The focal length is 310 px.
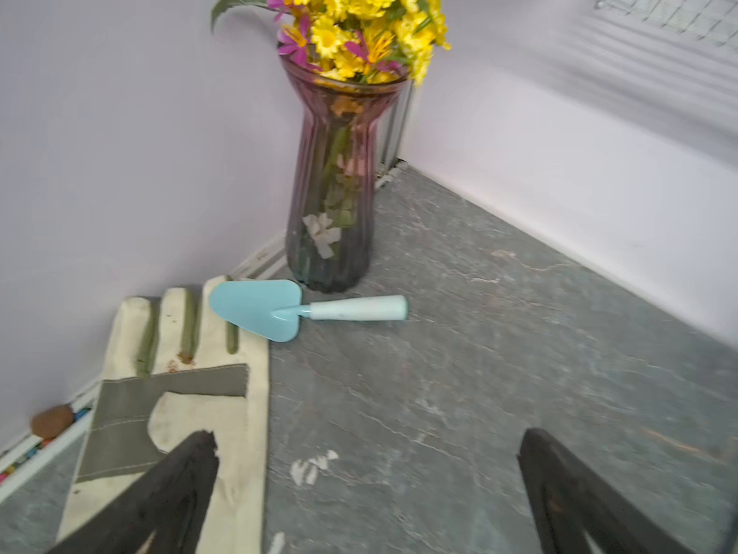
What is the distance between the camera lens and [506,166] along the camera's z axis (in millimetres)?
501

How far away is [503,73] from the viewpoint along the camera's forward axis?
44.0 centimetres

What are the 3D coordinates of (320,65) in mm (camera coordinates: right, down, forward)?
(-36, -144, 225)

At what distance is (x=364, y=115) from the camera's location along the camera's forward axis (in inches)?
9.73

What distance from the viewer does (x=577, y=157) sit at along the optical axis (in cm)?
44.3

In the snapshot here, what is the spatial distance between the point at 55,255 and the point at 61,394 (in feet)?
0.422

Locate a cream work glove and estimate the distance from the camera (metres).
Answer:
(183, 384), 0.272 metres

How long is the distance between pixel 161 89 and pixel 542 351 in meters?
0.439

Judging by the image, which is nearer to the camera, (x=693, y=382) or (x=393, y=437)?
(x=393, y=437)

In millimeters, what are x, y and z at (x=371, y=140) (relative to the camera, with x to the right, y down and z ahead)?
(1, -115, 278)

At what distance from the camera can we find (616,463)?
303mm

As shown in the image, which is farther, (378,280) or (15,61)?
(378,280)

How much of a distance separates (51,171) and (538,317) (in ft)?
1.574

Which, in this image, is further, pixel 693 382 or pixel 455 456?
pixel 693 382

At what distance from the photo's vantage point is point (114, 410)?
0.828ft

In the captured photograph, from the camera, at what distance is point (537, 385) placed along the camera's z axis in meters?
0.337

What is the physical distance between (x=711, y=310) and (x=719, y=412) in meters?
0.157

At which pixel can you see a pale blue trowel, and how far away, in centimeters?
[268, 309], 32.4 centimeters

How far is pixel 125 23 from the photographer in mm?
198
